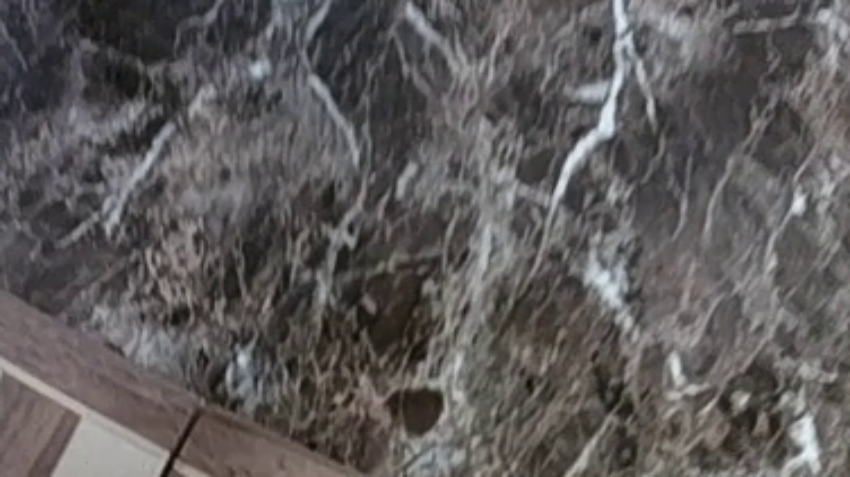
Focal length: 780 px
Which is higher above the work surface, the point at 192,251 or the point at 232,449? point at 232,449
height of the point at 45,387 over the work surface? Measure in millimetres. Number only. 26
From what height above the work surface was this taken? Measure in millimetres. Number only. 233
